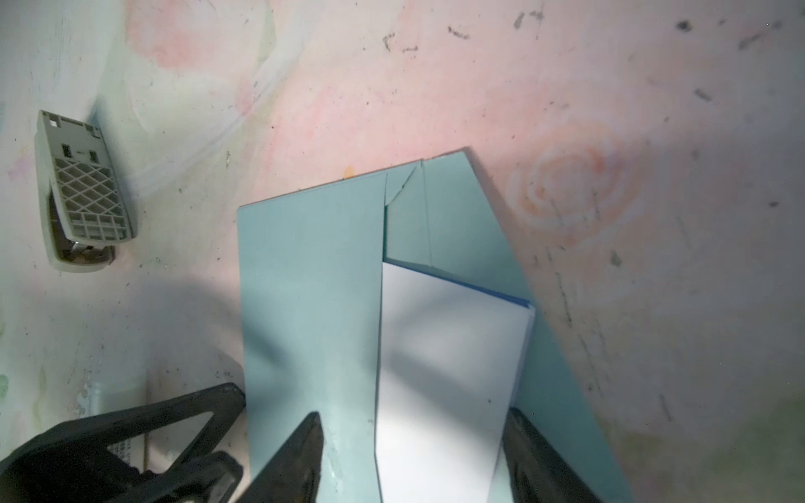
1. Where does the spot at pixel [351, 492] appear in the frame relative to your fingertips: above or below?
The spot at pixel [351, 492] appears below the fingertips in the frame.
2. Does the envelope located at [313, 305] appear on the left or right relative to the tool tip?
Left, as far as I can tell.
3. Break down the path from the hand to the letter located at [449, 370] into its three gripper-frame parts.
Shift 2 cm right, 0 cm up and 2 cm forward.
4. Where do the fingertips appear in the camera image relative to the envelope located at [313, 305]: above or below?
In the camera image, the fingertips are below the envelope located at [313, 305].
